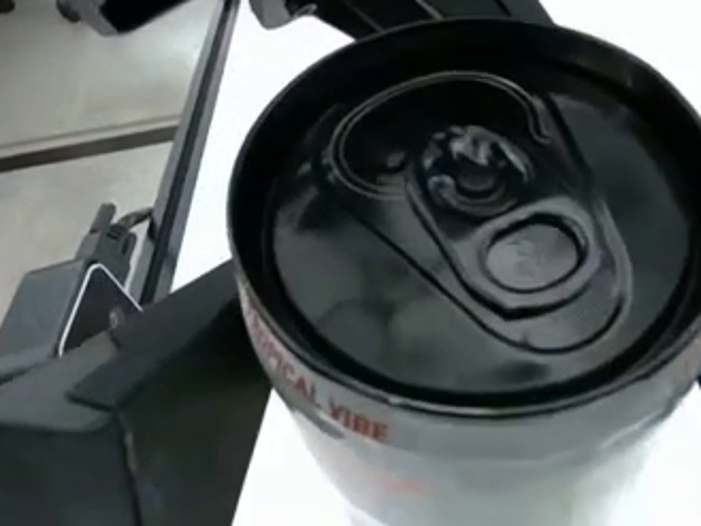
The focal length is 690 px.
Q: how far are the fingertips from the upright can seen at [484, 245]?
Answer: 3.5 cm
